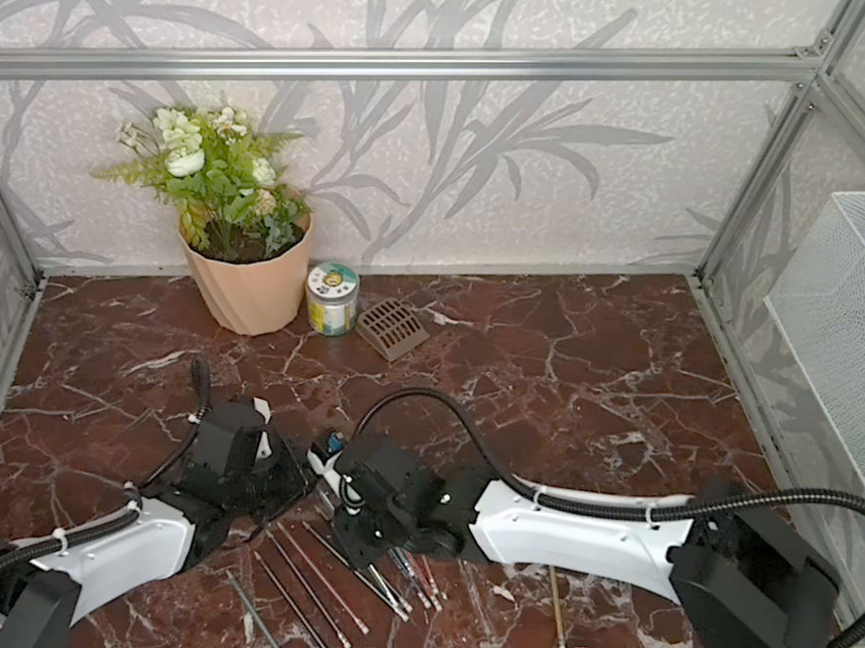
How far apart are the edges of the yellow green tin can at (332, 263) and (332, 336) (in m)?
0.114
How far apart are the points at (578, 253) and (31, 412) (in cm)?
94.0
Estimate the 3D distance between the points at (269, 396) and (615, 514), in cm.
62.3
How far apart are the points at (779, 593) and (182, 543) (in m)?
0.463
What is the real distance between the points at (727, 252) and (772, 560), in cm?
83.3
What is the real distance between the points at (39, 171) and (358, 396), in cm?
60.9
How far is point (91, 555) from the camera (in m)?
0.525
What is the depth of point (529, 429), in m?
1.037
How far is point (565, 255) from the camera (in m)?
1.261
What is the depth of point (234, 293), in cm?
103.9
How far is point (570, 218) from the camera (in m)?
1.201
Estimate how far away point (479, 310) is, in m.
1.186
